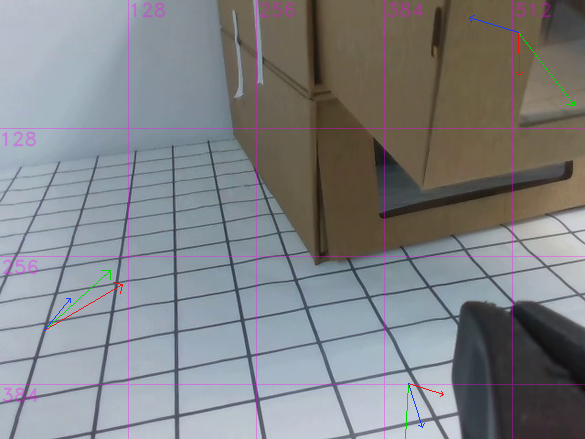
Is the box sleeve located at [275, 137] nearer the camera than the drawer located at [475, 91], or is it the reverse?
The drawer.

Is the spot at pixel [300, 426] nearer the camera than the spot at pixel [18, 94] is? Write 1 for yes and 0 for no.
1

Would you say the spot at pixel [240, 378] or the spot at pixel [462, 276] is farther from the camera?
The spot at pixel [462, 276].

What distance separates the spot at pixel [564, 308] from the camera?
38.8 cm.

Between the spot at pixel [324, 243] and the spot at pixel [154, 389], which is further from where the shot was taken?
The spot at pixel [324, 243].

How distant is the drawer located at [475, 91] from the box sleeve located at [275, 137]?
27.6 cm.

